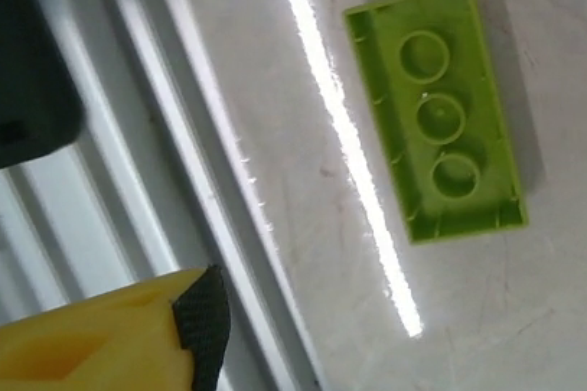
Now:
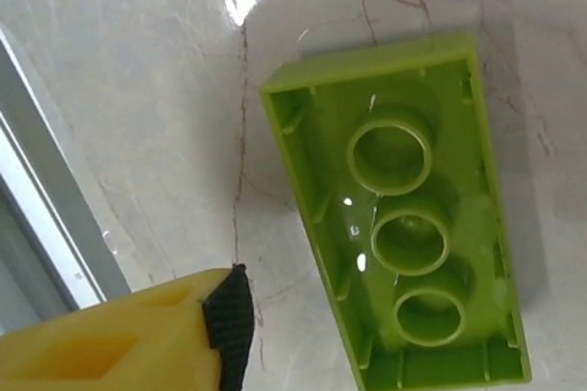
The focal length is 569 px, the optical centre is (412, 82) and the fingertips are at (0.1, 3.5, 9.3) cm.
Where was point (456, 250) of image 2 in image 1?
[470, 129]
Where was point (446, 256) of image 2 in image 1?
[463, 128]
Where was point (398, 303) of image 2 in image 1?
[433, 167]
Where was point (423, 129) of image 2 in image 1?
[442, 36]
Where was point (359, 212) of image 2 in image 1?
[405, 101]
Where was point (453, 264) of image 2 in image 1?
[469, 140]
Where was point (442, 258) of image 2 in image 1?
[460, 130]
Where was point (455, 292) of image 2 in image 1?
[471, 158]
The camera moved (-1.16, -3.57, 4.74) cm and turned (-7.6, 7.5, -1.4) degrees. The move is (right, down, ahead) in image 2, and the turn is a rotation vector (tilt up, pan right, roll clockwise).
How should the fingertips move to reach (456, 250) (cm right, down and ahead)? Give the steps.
In image 1: (470, 129)
Lens distortion: small
Without the rotation = (470, 129) rotated by (7.6, -7.5, 1.4) degrees = (395, 54)
Disparity in y = 54 - 250 = -196 px
Pixels from centre = 54 - 82 = -28 px
Depth = (focal length × move down - pixels from centre × move ahead) / disparity = (569 × (-3.57) - (-28) × 4.74) / (-196) = (-2031.33 - (-132.72)) / (-196) = -1898.61 / (-196) = 9.7 cm
Right of the camera = (x - centre x) × depth / focal length = (456 - 412) × 9.7 / 569 = 0.8 cm
Down from the camera = (y - centre y) × depth / focal length = (250 - 82) × 9.7 / 569 = 2.9 cm
From the fingertips = (right, down, depth) - fingertips = (0.8, 2.9, 9.7) - (0.1, 3.5, 9.3) = (0.7, -0.6, 0.4) cm
If I closed now, would that point be between the fingertips? maybe
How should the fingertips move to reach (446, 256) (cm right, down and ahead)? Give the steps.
In image 1: (463, 128)
Lens distortion: small
Without the rotation = (463, 128) rotated by (7.6, -7.5, 1.4) degrees = (388, 53)
Disparity in y = 53 - 256 = -203 px
Pixels from centre = 53 - 82 = -29 px
Depth = (focal length × move down - pixels from centre × move ahead) / disparity = (569 × (-3.57) - (-29) × 4.74) / (-203) = (-2031.33 - (-137.46)) / (-203) = -1893.87 / (-203) = 9.3 cm
Right of the camera = (x - centre x) × depth / focal length = (446 - 412) × 9.3 / 569 = 0.6 cm
Down from the camera = (y - centre y) × depth / focal length = (256 - 82) × 9.3 / 569 = 2.8 cm
From the fingertips = (right, down, depth) - fingertips = (0.6, 2.8, 9.3) - (0.1, 3.5, 9.3) = (0.5, -0.7, 0.0) cm
If I closed now, would that point be between the fingertips? yes
